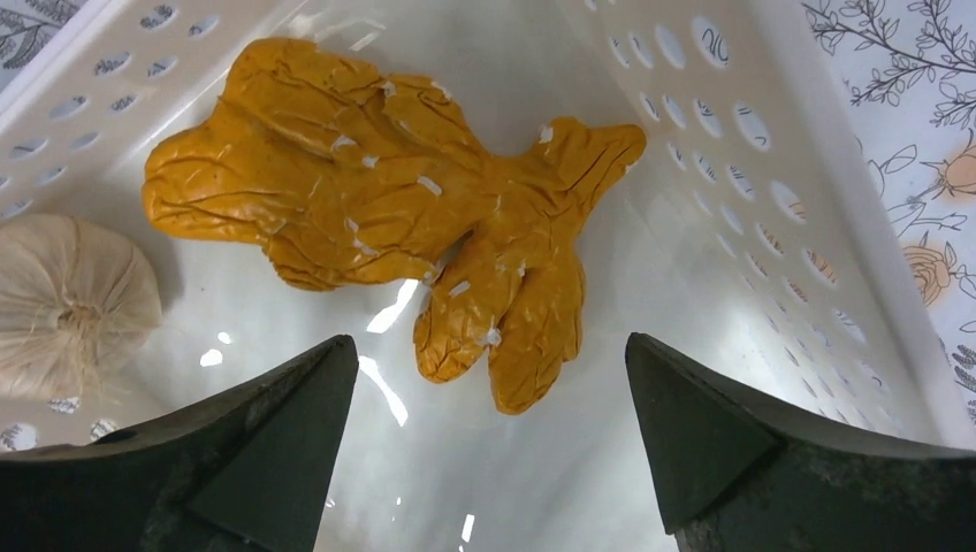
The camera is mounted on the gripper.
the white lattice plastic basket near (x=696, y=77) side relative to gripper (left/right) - Right.
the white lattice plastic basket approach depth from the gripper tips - 6mm.
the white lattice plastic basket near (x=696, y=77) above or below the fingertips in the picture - Above.
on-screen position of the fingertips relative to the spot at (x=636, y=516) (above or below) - Above.
